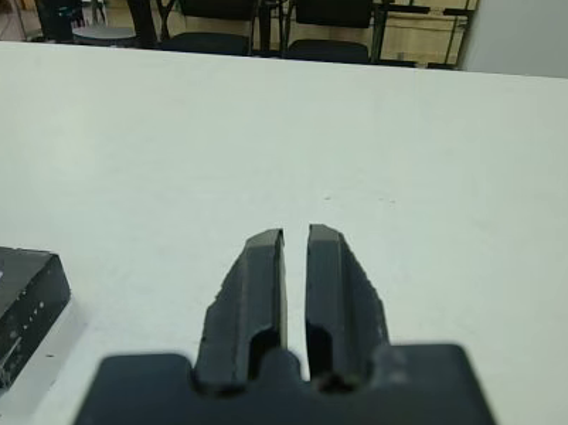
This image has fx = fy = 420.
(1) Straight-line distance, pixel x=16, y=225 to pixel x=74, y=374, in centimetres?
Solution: About 12.8 centimetres.
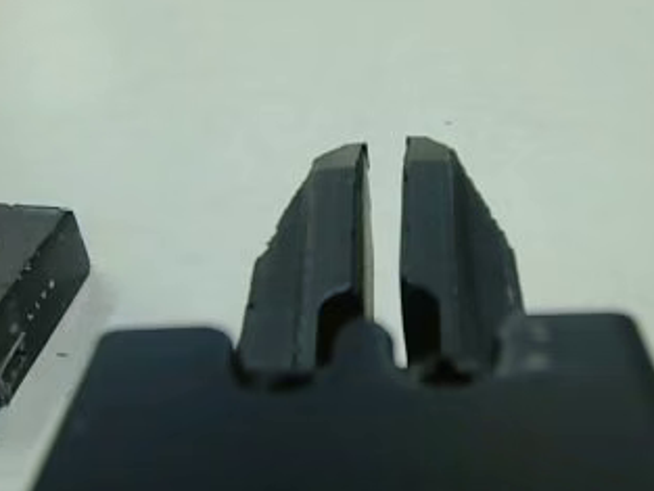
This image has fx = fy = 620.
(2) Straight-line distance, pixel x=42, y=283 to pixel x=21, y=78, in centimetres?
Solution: About 18.1 centimetres.
